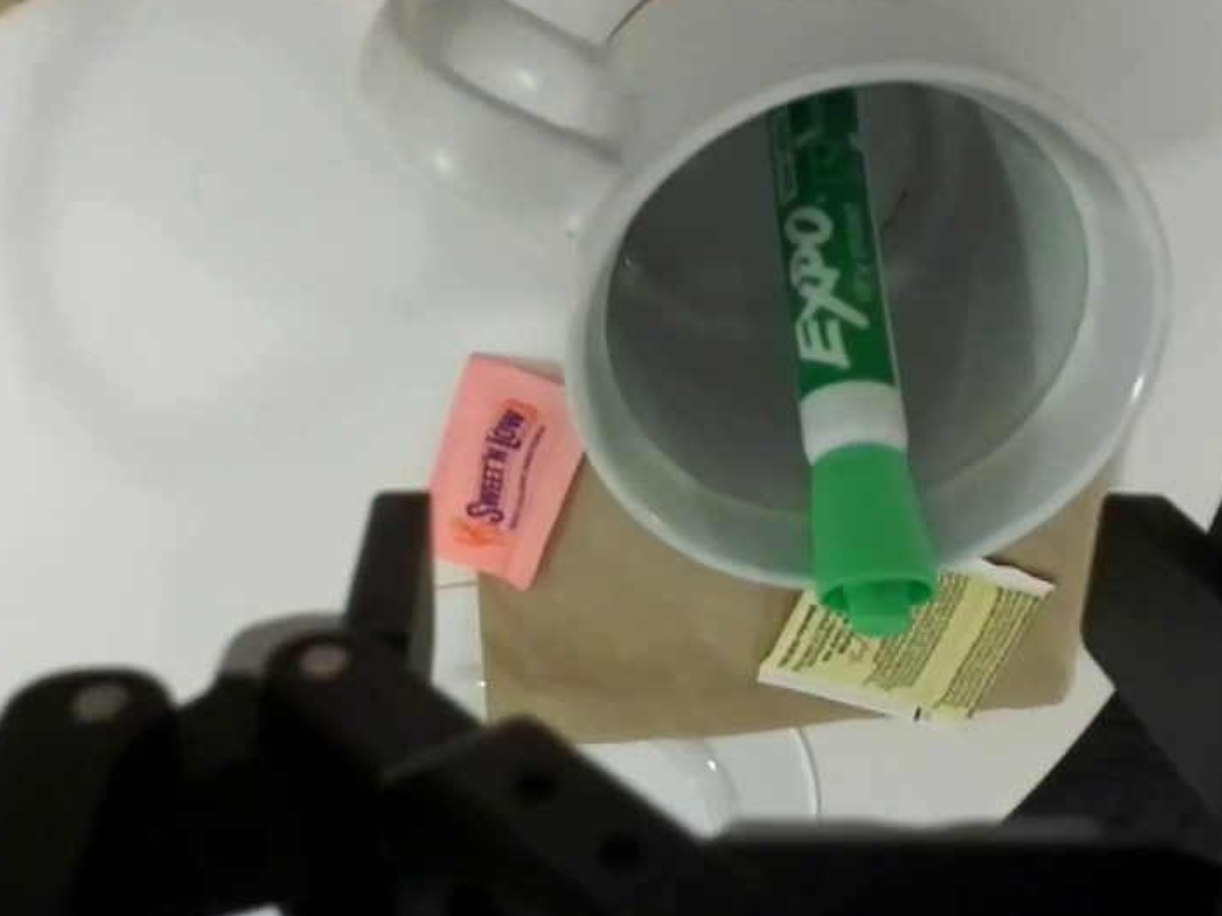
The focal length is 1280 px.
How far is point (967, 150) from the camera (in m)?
0.25
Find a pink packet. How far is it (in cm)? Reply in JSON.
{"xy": [504, 468], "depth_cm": 32.9}
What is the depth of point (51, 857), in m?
0.09
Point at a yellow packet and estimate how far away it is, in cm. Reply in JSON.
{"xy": [922, 671], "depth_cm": 36.1}
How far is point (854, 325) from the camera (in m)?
0.21
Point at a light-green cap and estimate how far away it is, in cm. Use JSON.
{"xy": [876, 567], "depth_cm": 19.2}
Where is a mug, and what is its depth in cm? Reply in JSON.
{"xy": [598, 138], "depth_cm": 19.0}
